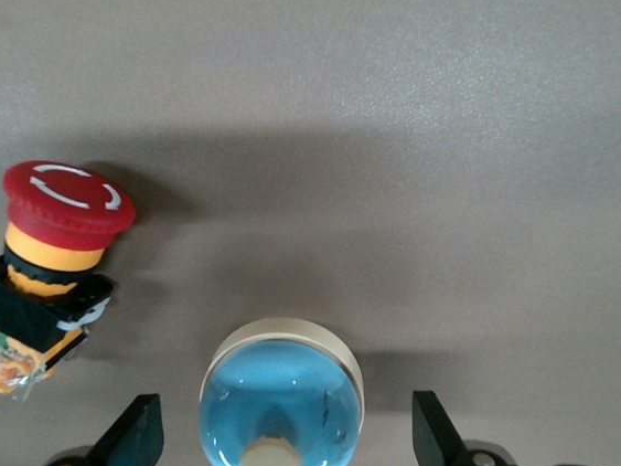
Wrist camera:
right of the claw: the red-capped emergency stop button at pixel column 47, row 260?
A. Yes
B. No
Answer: B
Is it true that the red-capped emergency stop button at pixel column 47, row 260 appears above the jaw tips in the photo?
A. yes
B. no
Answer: A
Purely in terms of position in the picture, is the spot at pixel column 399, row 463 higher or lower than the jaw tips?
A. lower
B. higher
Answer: A
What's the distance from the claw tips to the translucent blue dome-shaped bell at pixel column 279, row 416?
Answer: 2.6 cm
